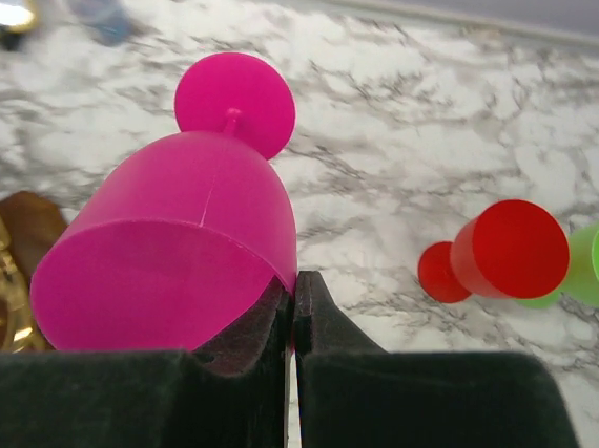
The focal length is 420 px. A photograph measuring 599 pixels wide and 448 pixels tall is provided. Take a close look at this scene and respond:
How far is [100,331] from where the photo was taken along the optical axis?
0.485ft

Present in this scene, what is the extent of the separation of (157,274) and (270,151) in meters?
0.125

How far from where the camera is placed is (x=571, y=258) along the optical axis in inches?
13.43

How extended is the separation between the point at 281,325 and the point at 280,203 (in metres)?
0.061

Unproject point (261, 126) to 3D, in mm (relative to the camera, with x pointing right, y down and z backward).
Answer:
(-23, -60, -256)

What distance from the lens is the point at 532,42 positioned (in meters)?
0.556

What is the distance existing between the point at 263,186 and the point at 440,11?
550 mm

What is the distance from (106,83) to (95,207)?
0.492m

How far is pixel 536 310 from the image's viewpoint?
0.479 metres

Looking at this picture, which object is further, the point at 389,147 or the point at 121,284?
the point at 389,147

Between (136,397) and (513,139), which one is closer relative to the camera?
(136,397)

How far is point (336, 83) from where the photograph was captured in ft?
1.773

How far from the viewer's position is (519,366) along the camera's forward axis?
33mm

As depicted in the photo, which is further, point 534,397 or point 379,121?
point 379,121

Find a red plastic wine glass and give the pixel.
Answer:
(509, 251)

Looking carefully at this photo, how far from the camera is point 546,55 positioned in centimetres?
55.1

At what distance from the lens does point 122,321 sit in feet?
0.503

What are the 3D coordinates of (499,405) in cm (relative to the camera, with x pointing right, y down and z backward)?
(1.5, 1.4, -3.1)

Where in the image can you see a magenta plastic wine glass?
(182,235)
